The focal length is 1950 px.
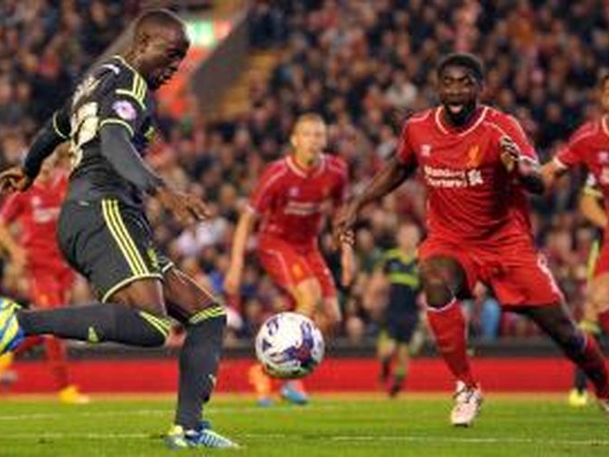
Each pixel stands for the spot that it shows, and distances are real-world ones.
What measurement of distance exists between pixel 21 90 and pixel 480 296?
31.2ft

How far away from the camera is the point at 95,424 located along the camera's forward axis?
47.3ft

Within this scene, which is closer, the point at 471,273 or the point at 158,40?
the point at 158,40

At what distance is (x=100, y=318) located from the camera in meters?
10.8

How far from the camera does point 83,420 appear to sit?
15016 mm

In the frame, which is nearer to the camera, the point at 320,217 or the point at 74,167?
the point at 74,167

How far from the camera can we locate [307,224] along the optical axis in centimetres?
1875

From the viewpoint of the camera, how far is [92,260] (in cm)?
1105

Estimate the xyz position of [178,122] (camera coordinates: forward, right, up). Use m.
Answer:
(30.24, -1.95, 1.65)

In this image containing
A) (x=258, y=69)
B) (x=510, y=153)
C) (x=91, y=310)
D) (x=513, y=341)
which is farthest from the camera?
(x=258, y=69)

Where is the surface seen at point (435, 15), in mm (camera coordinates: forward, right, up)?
(28274, 1905, 3090)

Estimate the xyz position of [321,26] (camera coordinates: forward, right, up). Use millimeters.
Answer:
(30236, 269, 3121)

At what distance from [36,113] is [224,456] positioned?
2014 cm

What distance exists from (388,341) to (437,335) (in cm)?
874

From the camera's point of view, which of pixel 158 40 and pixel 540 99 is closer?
pixel 158 40

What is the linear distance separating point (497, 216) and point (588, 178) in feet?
12.6

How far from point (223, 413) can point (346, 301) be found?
27.4ft

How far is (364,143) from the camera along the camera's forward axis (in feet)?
87.6

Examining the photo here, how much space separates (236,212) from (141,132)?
15.3 metres

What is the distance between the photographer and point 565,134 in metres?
26.0

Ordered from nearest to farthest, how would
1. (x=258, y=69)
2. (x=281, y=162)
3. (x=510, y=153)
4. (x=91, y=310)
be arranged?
(x=91, y=310) < (x=510, y=153) < (x=281, y=162) < (x=258, y=69)

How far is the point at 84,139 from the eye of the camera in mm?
11307

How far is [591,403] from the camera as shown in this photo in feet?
58.6
